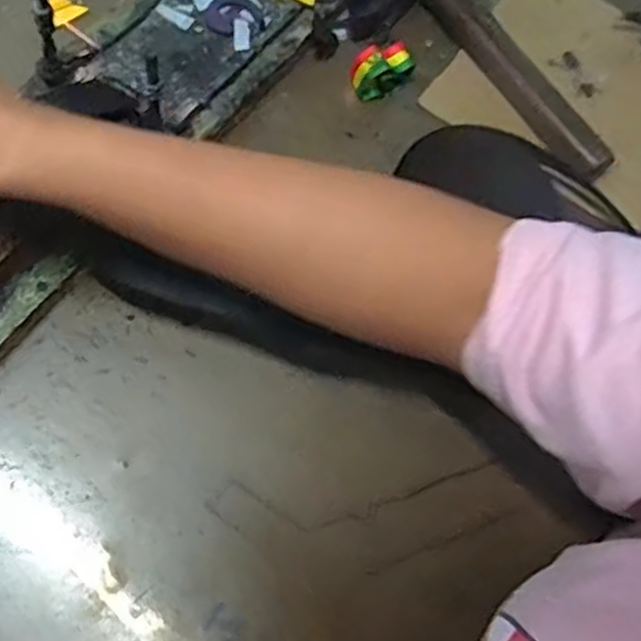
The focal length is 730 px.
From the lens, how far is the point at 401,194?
1.005ft

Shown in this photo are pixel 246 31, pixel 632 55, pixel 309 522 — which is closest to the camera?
pixel 309 522

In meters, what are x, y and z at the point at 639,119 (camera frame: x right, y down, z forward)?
(0.200, -0.130, 0.512)

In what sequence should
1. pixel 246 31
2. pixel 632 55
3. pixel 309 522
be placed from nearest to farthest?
pixel 309 522 → pixel 246 31 → pixel 632 55

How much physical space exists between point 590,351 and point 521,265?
0.137 feet

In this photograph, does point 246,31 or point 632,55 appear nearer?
point 246,31

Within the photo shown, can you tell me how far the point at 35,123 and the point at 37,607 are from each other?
22.7 cm

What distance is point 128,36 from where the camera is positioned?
43.9 cm

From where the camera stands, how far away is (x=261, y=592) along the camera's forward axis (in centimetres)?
36.2

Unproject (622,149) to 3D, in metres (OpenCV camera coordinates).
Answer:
(0.189, -0.111, 0.510)

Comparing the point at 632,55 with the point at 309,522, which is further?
the point at 632,55

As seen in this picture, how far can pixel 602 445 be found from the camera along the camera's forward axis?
0.909 ft

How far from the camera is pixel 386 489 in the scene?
0.396 meters

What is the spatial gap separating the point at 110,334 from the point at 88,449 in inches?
2.53

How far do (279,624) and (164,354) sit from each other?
149mm

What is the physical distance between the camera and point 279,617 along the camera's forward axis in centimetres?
36.0

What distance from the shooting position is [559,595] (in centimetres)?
28.4

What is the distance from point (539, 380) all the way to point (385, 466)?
129 mm

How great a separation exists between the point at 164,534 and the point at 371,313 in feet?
0.507

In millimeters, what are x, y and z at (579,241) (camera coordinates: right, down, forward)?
(96, -30, 299)

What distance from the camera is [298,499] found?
15.08 inches

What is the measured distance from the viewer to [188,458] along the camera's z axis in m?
0.378
